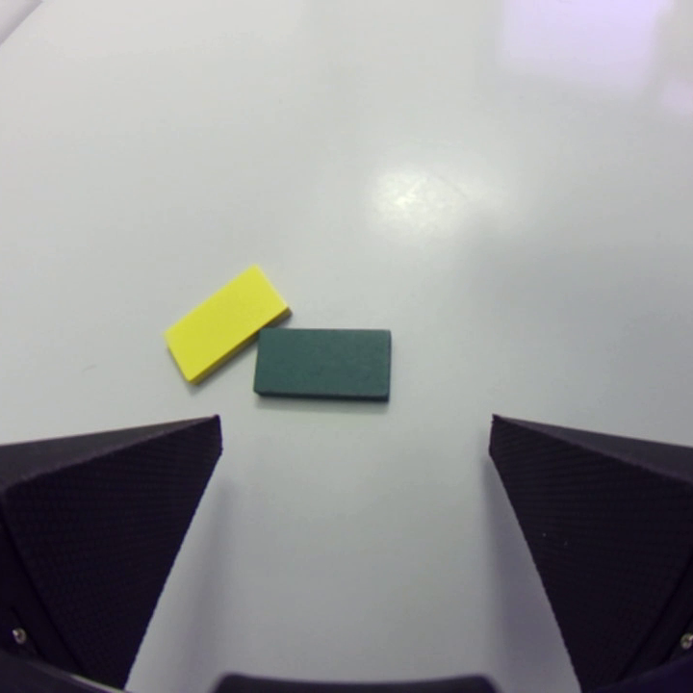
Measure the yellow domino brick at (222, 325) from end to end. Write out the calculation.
True size ≈ 4.1 cm
Endpoints: (175, 361), (273, 287)
Apparent size = sqrt((273 - 175)^2 + (361 - 287)^2) = 123 px
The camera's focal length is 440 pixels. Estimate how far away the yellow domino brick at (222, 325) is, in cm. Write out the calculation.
Depth = focal length * true size / apparent size = 440 * 4.1 / 123 = 14.7 cm
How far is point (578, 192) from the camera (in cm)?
14.9
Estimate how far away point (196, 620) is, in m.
0.110
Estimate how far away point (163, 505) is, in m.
0.078
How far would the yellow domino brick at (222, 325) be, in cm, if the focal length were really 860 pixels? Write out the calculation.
Depth = focal length * true size / apparent size = 860 * 4.1 / 123 = 28.7 cm
